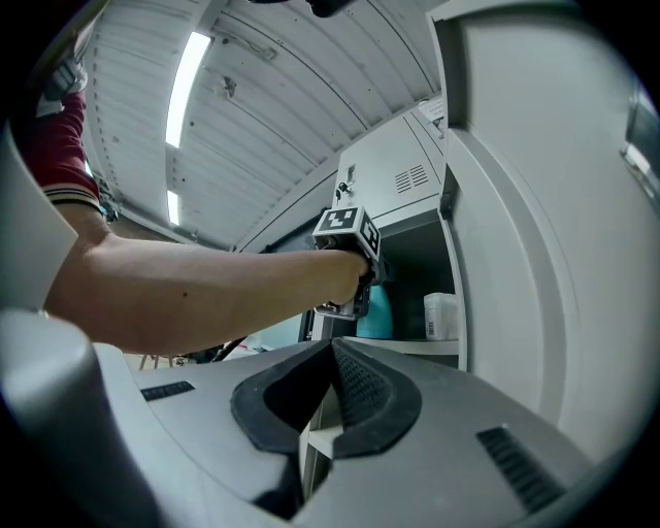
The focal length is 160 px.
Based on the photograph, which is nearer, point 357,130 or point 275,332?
point 357,130

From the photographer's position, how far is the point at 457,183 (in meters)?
0.158

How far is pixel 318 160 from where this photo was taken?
5.246ft

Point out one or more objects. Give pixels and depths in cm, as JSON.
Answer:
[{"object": "bottle", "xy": [374, 314], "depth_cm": 32.5}]

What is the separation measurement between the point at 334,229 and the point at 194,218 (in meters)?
3.952

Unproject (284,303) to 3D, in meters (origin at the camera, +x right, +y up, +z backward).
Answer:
(-0.043, -0.035, -0.133)

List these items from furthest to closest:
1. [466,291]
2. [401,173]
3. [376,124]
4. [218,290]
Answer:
[376,124] → [401,173] → [466,291] → [218,290]

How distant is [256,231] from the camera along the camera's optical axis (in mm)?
2756

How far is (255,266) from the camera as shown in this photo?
118mm

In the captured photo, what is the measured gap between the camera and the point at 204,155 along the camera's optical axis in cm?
143.2

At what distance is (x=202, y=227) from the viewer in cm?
295.4

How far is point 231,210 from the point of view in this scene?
2462 millimetres

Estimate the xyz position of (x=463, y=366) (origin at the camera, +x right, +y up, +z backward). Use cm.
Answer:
(15.6, -12.2, -13.1)

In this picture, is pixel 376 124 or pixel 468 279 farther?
pixel 376 124

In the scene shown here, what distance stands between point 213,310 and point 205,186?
2.931m

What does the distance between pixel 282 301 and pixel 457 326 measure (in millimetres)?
272

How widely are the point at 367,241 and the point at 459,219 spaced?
13.9 cm

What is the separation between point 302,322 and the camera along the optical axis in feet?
4.561
